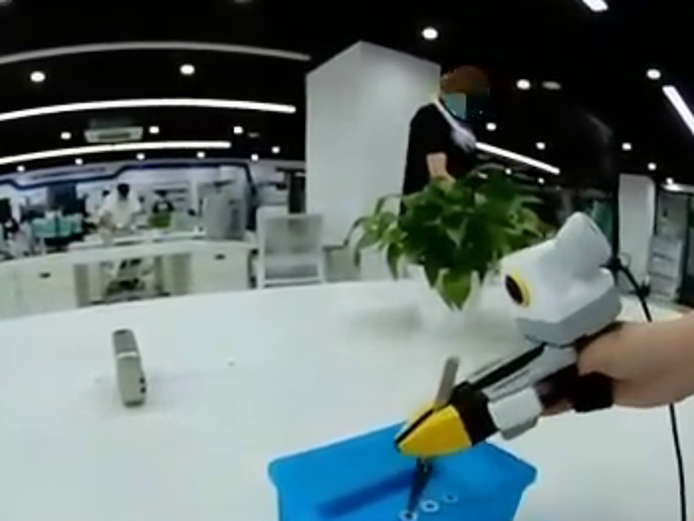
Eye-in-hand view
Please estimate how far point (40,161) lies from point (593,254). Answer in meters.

I'd say 6.047 meters.

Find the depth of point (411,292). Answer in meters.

About 1.212 meters from the camera.

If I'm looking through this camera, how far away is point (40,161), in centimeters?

Maybe 439.6 centimeters.

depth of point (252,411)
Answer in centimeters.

About 44.4 centimeters from the camera.

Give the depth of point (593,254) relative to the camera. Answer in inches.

9.3 inches.

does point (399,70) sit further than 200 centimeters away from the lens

yes

